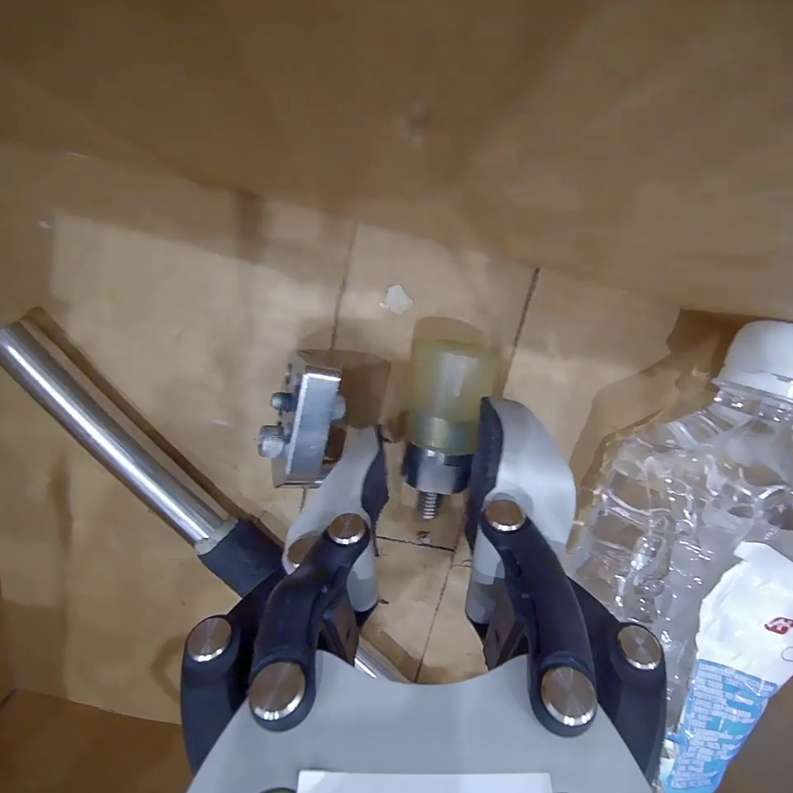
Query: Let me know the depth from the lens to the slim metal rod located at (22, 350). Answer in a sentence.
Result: Along the camera's viewing axis, the slim metal rod located at (22, 350) is 4.4 in out.
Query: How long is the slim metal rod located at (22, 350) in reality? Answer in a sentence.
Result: The maximum extent of the slim metal rod located at (22, 350) is roughly 3.4 in.
